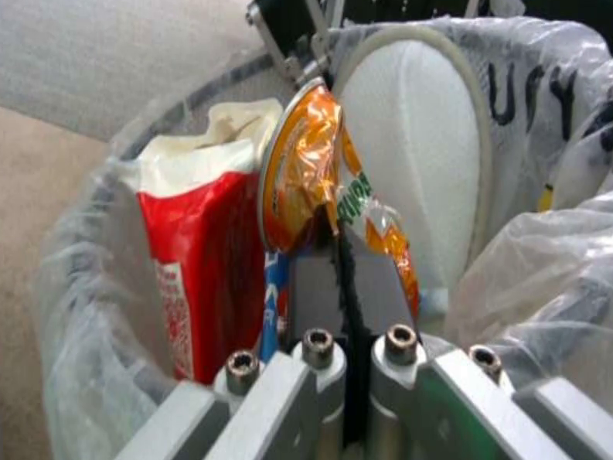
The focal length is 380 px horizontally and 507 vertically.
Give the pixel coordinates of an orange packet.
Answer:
[308,178]

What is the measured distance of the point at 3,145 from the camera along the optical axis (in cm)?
81.3

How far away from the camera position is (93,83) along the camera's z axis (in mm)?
1151

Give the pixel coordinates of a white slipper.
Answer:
(417, 148)

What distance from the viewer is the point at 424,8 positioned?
1.659 m

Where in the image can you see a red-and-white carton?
[199,240]

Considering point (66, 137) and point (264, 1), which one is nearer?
point (264, 1)

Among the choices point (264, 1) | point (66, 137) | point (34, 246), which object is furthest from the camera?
point (66, 137)

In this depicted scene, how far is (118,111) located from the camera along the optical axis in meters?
1.069

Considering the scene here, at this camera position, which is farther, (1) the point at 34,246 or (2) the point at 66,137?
(2) the point at 66,137

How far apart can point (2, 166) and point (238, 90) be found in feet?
2.443

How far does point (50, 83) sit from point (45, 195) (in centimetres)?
48.5

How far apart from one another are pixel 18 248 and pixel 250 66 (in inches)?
22.51

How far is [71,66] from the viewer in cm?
118.9

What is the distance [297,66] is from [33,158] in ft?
2.640

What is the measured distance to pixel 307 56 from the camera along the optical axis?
24.3cm

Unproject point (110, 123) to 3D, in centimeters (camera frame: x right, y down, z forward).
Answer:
(-52.4, -21.4, 100.5)

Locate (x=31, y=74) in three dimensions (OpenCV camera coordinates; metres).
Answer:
(-0.793, -0.336, 1.079)

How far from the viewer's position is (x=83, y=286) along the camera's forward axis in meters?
0.138

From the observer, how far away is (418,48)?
0.197 meters
